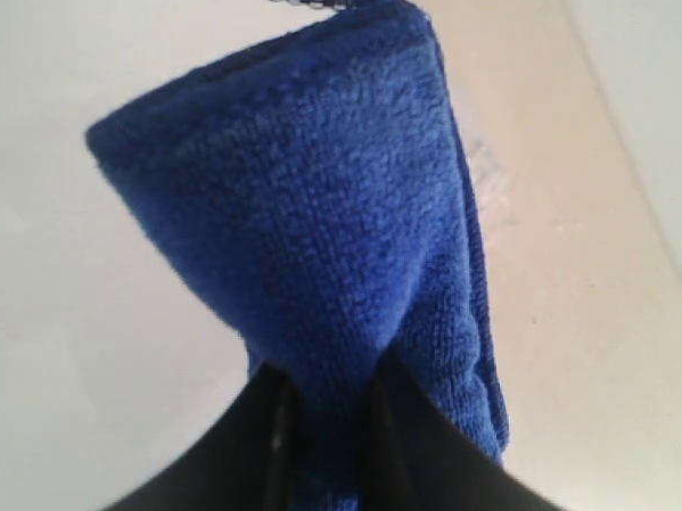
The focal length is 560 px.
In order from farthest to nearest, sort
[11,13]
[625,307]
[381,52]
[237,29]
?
[625,307]
[237,29]
[11,13]
[381,52]

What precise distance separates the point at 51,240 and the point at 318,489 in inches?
4.34

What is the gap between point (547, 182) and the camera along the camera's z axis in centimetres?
32.5

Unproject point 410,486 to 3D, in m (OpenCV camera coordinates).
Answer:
(0.008, 0.027, 0.068)

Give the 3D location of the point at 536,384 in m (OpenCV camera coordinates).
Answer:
(0.119, 0.078, 0.349)

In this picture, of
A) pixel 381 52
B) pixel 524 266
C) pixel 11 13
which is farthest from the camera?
pixel 524 266

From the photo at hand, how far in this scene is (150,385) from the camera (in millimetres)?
192

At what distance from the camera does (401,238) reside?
10.1 cm

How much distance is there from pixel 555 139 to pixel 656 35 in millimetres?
72

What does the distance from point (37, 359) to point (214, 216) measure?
4.43 inches

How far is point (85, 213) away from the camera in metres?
0.17

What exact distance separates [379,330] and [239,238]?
3.0cm

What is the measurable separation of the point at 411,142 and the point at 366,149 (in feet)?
0.04

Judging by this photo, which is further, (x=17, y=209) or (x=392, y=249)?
(x=17, y=209)

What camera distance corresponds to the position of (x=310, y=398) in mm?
100

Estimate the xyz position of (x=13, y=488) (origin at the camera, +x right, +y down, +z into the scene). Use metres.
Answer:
(-0.098, 0.069, 0.171)

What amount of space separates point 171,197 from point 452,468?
0.06 meters

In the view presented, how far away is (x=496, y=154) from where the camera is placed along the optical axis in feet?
0.95

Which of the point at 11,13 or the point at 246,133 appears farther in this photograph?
the point at 11,13

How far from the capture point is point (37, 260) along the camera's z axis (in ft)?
0.53

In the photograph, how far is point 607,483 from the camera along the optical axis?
16.86 inches

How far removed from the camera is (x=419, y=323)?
0.11 m

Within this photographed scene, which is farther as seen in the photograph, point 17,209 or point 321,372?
point 17,209
